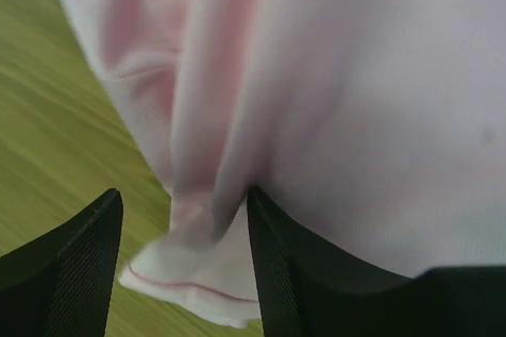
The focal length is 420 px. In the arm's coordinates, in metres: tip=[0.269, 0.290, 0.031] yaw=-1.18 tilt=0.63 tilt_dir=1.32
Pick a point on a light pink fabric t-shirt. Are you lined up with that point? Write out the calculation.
Light pink fabric t-shirt: at (322, 44)
Spot straight below the gripper: (199, 180)
Gap right in the picture ≈ 0.038 m
Gap up in the picture ≈ 0.057 m
Picture right, in the arm's axes = (cos(yaw), sin(yaw)) = (cos(-1.18), sin(-1.18)) = (0.381, -0.925)
Picture up, in the arm's axes = (-sin(yaw), cos(yaw)) = (0.925, 0.381)
Move = gap right × picture right + gap up × picture up = 0.038 × (0.381, -0.925) + 0.057 × (0.925, 0.381) = (0.067, -0.013) m
Target = tip + move = (0.269, 0.290) + (0.067, -0.013) = (0.336, 0.277) m
Length of the move = √(0.067² + (-0.013)²) = 0.068 m
Lined up (within 0.02 m)? 0.068 ≥ 0.02, so no
